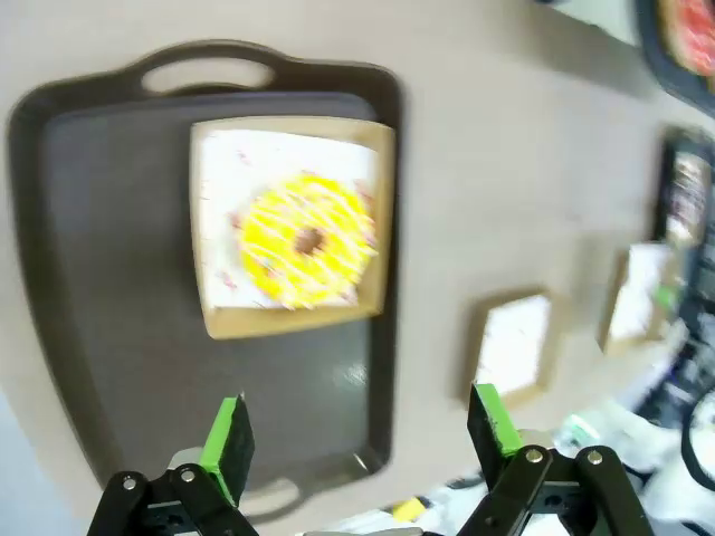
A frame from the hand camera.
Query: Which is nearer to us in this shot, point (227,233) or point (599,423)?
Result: point (227,233)
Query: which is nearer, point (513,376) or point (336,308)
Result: point (336,308)
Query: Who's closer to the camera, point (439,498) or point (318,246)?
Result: point (318,246)
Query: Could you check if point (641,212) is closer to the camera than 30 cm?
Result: No
